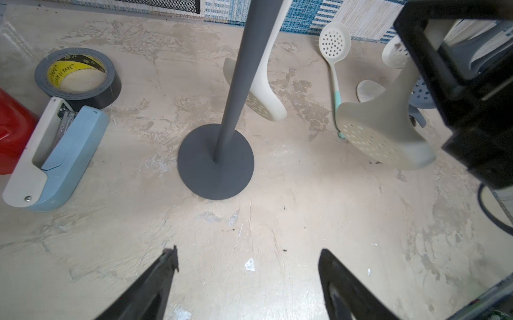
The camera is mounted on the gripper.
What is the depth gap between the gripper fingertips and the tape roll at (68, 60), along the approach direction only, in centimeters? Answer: 27.4
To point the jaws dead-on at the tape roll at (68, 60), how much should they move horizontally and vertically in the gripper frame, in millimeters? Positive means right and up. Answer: [-301, 85]
